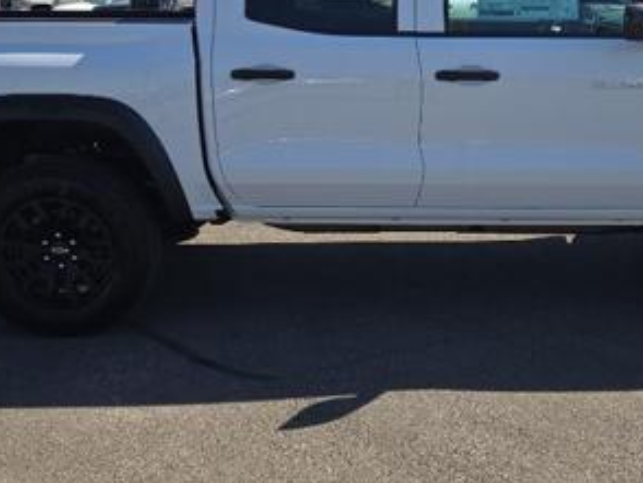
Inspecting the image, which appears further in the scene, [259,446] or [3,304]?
[3,304]

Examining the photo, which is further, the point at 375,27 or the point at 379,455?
the point at 375,27

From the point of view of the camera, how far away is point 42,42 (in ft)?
14.9

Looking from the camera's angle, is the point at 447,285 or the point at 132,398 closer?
the point at 132,398

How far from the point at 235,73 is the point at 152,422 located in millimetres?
1601

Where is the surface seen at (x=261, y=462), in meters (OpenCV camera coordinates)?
(-0.21, 0.79, 3.53)

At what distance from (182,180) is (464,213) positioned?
53.3 inches

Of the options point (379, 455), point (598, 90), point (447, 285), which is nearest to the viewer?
point (379, 455)

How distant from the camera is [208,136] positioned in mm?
4515

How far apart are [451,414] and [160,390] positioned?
125 centimetres

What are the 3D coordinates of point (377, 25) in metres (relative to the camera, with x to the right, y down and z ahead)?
(0.26, -1.01, 4.43)

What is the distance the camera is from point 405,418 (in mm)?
3810

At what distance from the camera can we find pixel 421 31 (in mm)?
4371

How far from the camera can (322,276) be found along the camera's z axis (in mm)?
5606

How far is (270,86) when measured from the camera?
14.5 feet

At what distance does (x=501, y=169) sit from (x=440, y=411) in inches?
48.5

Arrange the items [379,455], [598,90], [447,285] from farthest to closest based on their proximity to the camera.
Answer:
1. [447,285]
2. [598,90]
3. [379,455]

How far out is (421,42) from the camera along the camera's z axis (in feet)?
14.3

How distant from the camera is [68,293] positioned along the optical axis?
4.77 meters

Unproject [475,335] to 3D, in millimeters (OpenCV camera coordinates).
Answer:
(745, 451, 4608)

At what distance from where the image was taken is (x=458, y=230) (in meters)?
4.69

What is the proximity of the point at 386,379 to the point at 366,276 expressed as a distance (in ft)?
4.76

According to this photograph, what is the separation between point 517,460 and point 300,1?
232 cm
